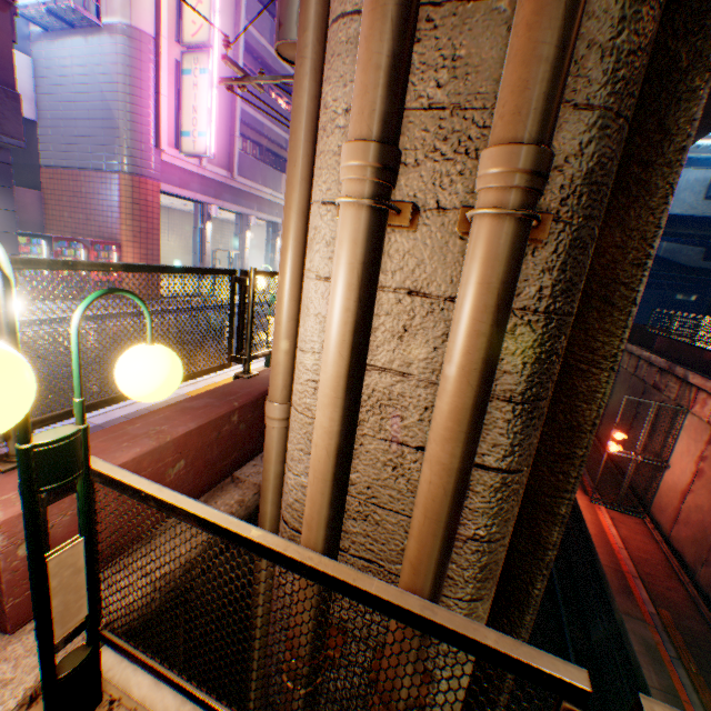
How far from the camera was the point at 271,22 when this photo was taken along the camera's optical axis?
55.6 ft

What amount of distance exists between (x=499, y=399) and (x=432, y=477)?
0.51 metres

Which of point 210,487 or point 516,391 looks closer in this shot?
point 516,391

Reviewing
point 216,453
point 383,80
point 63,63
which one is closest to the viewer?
point 383,80

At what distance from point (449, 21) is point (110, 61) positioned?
1609 centimetres

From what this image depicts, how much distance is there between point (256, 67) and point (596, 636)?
27.5 meters

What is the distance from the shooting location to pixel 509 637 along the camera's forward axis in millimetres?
1247

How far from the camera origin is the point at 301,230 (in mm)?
2373

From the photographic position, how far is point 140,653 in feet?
6.60

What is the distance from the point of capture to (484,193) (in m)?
1.24

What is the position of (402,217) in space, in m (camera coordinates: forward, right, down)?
(1.51, 0.20, -0.59)

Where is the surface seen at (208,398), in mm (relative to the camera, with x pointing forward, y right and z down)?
(3586, -1485, 431)

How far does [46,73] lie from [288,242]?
59.6ft

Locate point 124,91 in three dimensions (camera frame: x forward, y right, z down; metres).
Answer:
(12.15, -7.88, -9.02)

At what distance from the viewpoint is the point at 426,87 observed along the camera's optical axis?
1.55 m

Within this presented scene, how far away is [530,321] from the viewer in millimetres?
1576

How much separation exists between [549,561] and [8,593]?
3329 mm

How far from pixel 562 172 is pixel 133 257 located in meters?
15.5

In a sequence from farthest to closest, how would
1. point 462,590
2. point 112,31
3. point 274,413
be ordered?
point 112,31 → point 274,413 → point 462,590

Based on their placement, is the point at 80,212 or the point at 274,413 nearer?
the point at 274,413

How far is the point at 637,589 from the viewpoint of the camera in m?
11.1

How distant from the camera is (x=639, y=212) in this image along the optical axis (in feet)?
6.52

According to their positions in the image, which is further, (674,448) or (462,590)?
(674,448)
